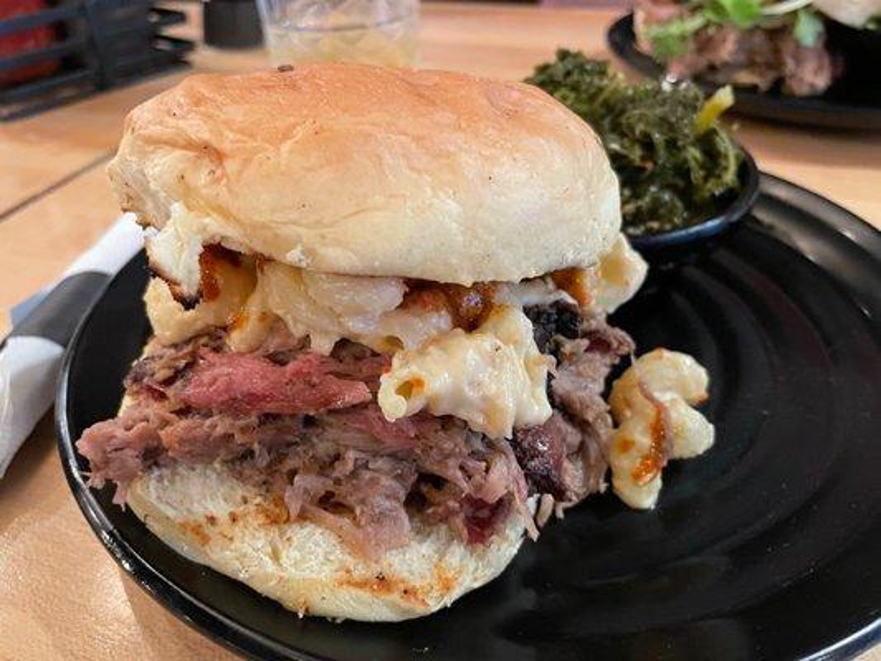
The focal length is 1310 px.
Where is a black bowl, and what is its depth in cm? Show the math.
Pixel: (708, 225)
Edge pixels: (648, 256), (757, 182)
Span in the image = sqrt((757 - 648)^2 + (256 - 182)^2) = 132 px
Actual span ≈ 3.9 cm
Distance from the camera = focal length * actual span / span in the image = 1310 * 3.9 / 132 = 38.7 cm
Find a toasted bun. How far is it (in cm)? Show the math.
Pixel: (377, 172)
Edge pixels: (119, 147), (615, 197)
Span in the image = sqrt((615 - 119)^2 + (197 - 147)^2) = 499 px
Actual span ≈ 10.9 cm
Distance from the camera = focal length * actual span / span in the image = 1310 * 10.9 / 499 = 28.6 cm
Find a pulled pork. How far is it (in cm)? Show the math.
Pixel: (351, 433)
Edge pixels: (88, 428), (604, 438)
Span in the image = sqrt((604 - 88)^2 + (438 - 428)^2) = 516 px
Actual span ≈ 11.7 cm
Distance from the camera = focal length * actual span / span in the image = 1310 * 11.7 / 516 = 29.7 cm
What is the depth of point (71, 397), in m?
0.33
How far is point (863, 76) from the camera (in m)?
0.55
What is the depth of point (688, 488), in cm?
32.0
